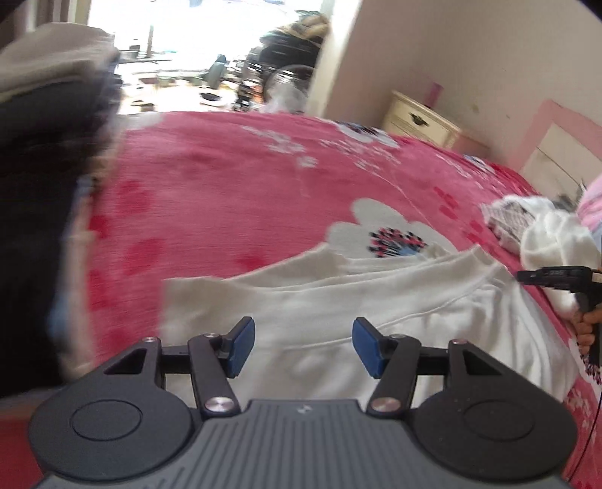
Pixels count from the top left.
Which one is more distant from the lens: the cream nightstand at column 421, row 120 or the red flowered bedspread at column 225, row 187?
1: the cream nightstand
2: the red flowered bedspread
1
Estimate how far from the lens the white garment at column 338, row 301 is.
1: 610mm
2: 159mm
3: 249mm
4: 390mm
3
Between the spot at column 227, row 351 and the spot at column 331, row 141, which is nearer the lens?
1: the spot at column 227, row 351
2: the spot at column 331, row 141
1
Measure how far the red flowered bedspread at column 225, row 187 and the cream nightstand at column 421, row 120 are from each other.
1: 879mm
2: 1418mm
2
